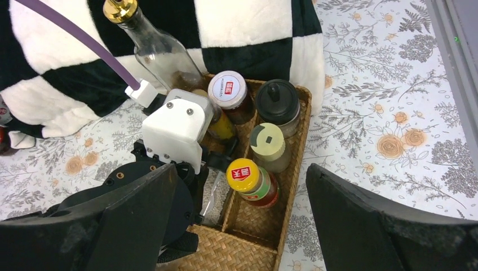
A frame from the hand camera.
From the wrist camera view, how far is the black-capped jar at x=278, y=103 from the fingertips? A rough figure will do.
Answer:
about 21 cm
From the wrist camera view, how far is the small bottle at x=162, y=55 from the fingertips? A rough figure will do.
Answer:
about 21 cm
